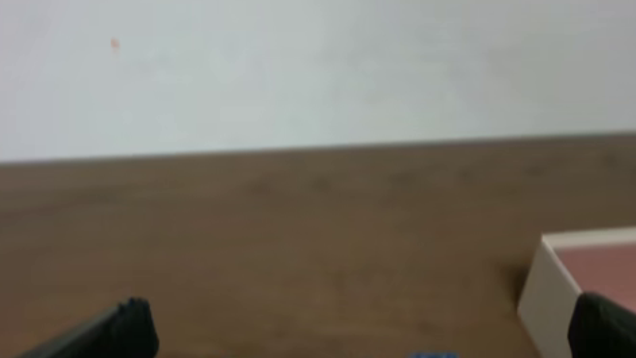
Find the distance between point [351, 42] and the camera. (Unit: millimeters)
577
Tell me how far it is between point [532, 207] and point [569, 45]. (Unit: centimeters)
25.8
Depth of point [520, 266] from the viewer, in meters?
0.450
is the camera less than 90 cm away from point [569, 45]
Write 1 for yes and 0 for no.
1
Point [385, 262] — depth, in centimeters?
46.4
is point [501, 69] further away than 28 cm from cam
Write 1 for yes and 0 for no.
1
